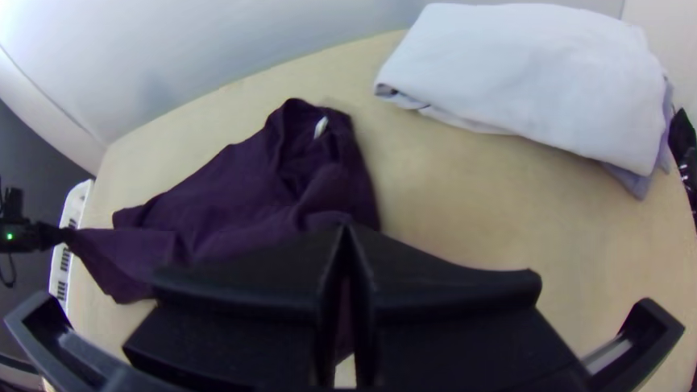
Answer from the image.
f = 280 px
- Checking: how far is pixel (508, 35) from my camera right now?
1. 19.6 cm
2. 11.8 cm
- 1
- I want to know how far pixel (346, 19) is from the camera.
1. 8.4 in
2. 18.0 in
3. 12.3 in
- 2
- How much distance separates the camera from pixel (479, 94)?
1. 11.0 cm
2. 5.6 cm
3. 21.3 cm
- 3
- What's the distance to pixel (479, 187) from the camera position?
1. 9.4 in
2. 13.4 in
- 1
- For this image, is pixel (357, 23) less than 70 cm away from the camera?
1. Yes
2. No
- 1
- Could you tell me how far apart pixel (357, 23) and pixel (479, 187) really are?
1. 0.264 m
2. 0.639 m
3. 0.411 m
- 3
